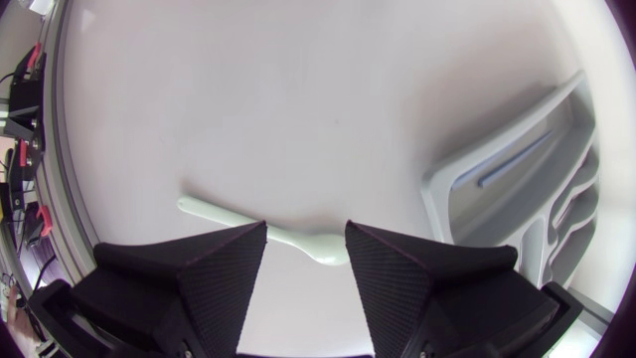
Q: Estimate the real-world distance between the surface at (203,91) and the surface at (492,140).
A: Roughly 212 millimetres.
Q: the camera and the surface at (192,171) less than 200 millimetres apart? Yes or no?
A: Yes.
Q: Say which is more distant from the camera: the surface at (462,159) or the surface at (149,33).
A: The surface at (149,33).
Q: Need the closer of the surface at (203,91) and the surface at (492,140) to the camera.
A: The surface at (492,140).
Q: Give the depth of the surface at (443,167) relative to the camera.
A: Roughly 124 millimetres.
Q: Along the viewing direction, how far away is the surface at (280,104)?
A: Roughly 152 millimetres.
